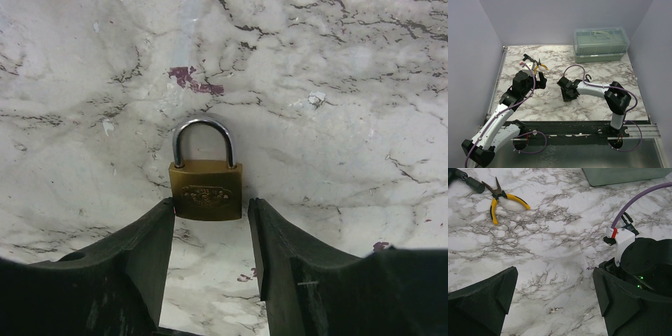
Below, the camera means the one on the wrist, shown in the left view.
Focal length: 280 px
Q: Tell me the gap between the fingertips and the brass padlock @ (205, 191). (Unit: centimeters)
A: Distance is 1.2 centimeters.
